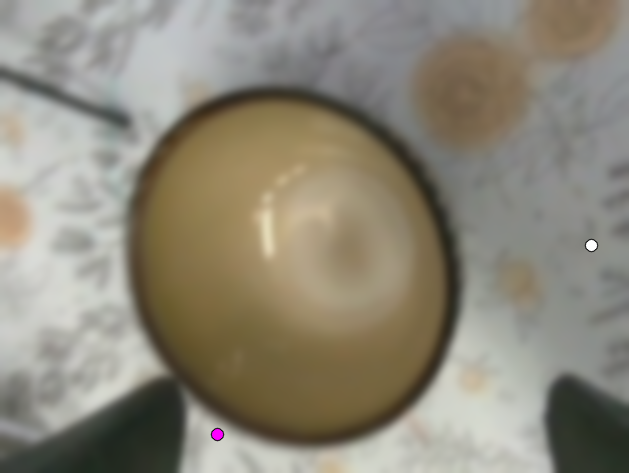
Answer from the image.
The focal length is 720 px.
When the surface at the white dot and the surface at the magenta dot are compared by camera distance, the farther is the surface at the magenta dot.
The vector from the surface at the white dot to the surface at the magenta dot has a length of 0.181 meters.
